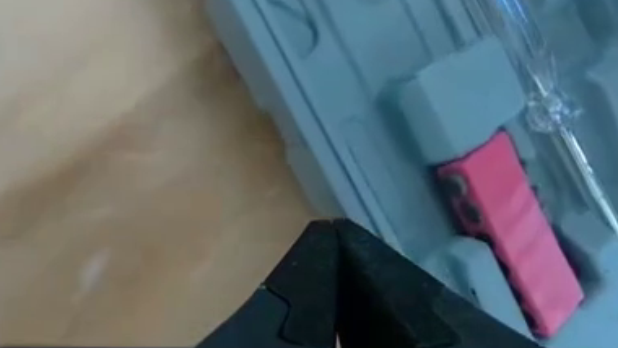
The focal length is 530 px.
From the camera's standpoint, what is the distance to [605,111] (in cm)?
15.7

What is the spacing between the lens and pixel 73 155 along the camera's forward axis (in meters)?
0.113

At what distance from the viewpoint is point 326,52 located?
0.128 metres

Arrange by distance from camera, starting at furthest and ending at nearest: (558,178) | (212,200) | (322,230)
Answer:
(558,178), (212,200), (322,230)

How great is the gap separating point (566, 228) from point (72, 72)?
0.137 m

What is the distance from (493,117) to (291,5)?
59 millimetres

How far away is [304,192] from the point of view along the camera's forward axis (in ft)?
0.433

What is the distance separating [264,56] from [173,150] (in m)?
0.034

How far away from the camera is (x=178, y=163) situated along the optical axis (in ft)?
0.401

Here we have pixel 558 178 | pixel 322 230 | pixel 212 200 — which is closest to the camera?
pixel 322 230

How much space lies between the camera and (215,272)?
0.412ft

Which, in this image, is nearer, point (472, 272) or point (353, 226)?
point (353, 226)

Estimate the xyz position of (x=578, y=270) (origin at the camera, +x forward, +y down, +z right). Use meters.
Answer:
(0.156, 0.027, 0.076)

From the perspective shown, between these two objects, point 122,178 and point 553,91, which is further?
point 553,91

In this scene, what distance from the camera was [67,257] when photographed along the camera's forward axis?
0.112 meters

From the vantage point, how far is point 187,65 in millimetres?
123

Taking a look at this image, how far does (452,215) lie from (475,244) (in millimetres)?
11

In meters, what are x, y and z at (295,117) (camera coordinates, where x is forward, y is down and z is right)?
(0.107, -0.011, -0.003)

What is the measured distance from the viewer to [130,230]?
0.118 meters

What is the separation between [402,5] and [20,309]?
0.380 feet

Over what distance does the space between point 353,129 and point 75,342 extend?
0.081 metres

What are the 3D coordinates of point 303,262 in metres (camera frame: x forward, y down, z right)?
(0.081, 0.013, -0.001)
